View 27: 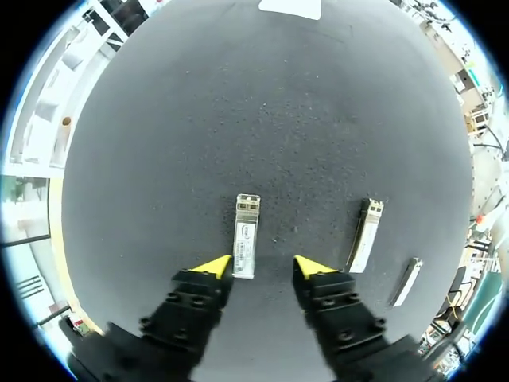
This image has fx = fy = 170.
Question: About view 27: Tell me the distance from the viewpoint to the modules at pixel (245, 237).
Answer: 10.1 cm

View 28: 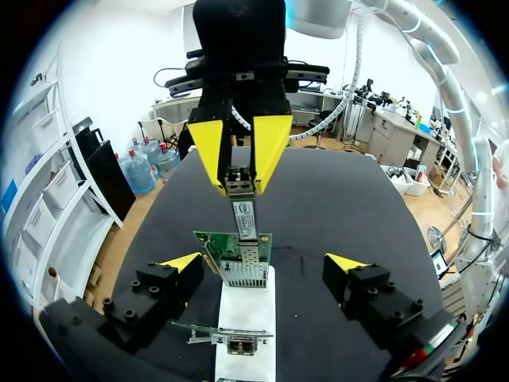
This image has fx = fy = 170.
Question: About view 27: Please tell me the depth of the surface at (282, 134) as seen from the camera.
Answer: 10.9 cm

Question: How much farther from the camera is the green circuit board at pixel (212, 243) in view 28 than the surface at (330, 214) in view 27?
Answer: 2.8 cm

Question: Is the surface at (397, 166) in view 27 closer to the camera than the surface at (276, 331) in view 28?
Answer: Yes

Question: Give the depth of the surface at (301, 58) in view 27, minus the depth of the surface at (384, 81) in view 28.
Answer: -170.5 cm

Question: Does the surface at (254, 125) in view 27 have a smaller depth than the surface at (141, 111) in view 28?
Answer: Yes

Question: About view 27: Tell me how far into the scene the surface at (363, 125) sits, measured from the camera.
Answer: 11.0 cm

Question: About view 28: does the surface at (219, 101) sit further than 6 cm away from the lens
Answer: Yes

